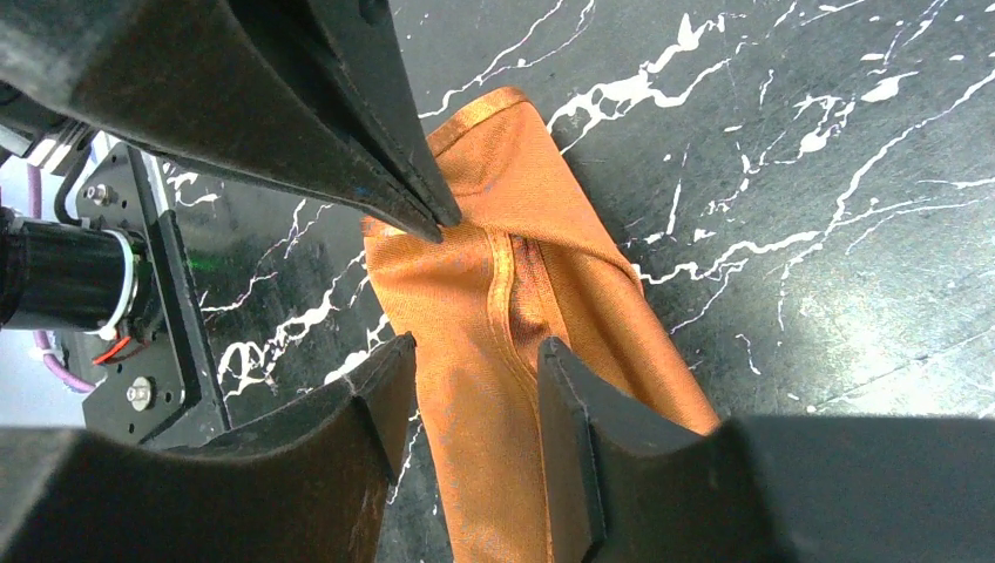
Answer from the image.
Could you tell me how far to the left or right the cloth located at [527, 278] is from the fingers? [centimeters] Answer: 1.9cm to the right
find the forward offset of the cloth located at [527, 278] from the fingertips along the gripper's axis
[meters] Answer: 0.035m
